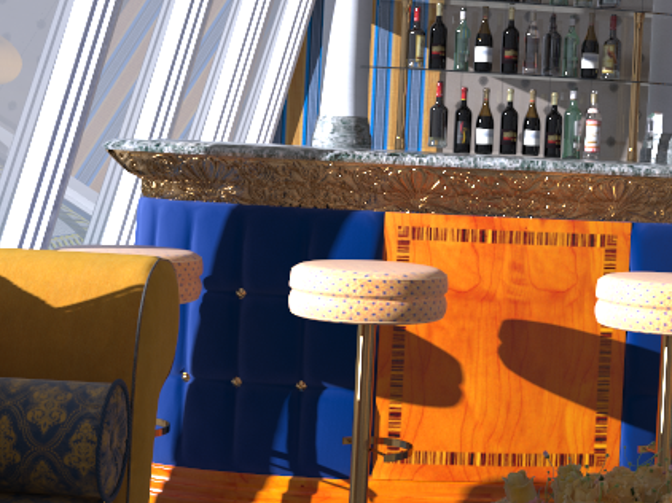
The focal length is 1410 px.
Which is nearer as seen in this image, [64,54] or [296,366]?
[296,366]

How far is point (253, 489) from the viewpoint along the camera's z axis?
401cm

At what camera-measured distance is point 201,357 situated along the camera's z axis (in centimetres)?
403

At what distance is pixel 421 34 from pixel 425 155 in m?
1.33

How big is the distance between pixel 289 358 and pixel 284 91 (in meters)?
6.74

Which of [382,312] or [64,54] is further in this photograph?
[64,54]

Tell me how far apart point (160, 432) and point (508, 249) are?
1.05m

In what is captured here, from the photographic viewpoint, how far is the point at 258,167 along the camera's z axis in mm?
3906

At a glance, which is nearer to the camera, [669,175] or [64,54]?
[669,175]

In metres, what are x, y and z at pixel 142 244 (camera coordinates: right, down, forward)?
(-0.55, -0.02, 4.12)

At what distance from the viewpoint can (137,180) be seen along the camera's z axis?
771 centimetres

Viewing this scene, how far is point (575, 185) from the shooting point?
3867mm

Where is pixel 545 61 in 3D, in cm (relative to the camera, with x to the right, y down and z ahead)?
(90, -82, 600)

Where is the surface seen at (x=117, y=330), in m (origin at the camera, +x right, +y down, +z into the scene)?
(-0.40, 0.15, 2.72)

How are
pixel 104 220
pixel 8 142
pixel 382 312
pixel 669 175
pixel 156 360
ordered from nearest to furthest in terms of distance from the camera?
pixel 156 360
pixel 382 312
pixel 669 175
pixel 8 142
pixel 104 220

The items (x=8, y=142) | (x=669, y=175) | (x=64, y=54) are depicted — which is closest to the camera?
(x=669, y=175)

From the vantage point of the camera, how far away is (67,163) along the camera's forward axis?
6.24 m

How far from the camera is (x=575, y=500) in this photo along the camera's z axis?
1731mm

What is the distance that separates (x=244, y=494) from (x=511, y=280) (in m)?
0.95

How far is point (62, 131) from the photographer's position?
6192mm

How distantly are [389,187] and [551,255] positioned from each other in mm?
498

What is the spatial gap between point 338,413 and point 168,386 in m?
0.50

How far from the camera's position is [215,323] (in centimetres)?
401
